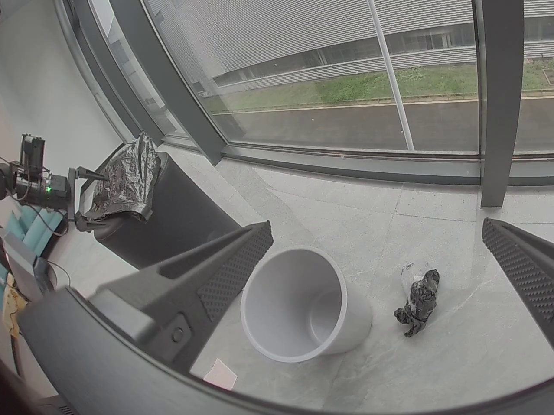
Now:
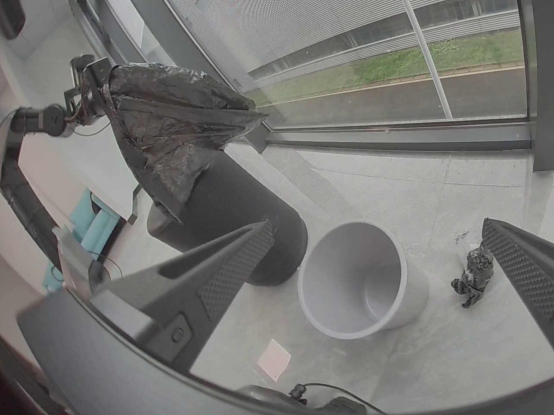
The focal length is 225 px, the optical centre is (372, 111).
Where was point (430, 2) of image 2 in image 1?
[402, 29]
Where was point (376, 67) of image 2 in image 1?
[341, 90]
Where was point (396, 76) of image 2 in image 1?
[361, 98]
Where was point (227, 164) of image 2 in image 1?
[177, 174]
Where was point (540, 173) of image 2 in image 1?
[488, 208]
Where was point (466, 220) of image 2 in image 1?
[412, 251]
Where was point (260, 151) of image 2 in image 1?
[214, 163]
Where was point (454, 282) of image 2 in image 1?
[397, 312]
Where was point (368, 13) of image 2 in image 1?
[339, 36]
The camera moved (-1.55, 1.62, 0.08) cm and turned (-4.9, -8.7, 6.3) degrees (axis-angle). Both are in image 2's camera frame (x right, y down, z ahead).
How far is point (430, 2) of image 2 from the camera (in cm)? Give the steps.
Same point in image 1: (402, 29)
Lens distortion: too large to triangulate
Depth by eye ≈ 51.7 cm
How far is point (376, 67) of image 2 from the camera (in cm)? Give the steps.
Same point in image 1: (341, 90)
Lens distortion: small
With the camera's turn undone = (341, 90) rotated by (4.9, 8.7, -6.3) degrees = (372, 72)
Shift in y = 72 − 67 = 5 px, too small to triangulate
Depth by eye ≈ 72.9 cm
